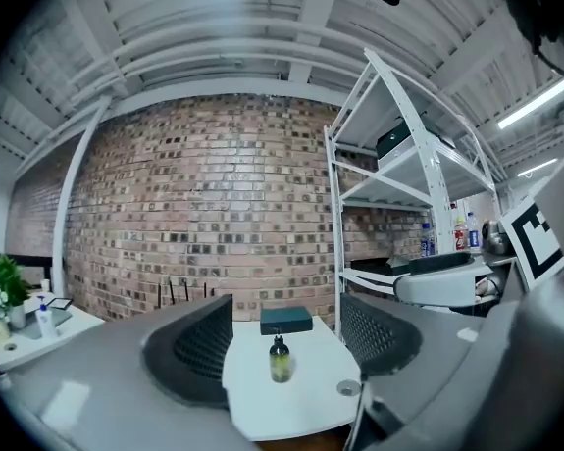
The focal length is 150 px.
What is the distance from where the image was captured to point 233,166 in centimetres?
84.9

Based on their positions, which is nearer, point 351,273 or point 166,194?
point 351,273

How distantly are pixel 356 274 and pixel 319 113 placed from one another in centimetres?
121.0

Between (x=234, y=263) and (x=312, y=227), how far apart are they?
0.473m

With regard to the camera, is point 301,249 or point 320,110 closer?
point 301,249

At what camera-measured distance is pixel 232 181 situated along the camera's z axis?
0.832 meters

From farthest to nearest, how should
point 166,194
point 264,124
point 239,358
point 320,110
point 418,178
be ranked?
point 320,110 > point 264,124 > point 166,194 > point 418,178 > point 239,358

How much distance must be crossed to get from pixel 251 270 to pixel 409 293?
0.737 m

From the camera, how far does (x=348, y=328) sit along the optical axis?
0.077m

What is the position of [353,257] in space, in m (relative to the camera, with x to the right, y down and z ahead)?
(0.440, 0.198, 0.843)

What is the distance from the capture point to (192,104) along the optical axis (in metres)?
0.894

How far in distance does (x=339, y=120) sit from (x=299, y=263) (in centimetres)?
89.9

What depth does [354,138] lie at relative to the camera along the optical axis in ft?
2.832

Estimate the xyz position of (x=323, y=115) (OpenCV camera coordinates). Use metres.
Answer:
(0.325, -0.901, 1.010)

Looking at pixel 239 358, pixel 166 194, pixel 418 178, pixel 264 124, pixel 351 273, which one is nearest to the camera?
pixel 239 358

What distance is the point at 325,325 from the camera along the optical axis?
0.634m

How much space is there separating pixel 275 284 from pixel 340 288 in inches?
14.19

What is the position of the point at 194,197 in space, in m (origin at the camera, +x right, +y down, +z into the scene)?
(-0.507, -0.161, 0.790)

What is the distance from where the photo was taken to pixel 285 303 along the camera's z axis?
2.474 ft

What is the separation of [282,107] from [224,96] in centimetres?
49.5

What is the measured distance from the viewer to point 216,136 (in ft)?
2.850

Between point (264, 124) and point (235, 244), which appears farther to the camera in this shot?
point (264, 124)

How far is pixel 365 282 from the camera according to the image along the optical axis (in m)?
0.533
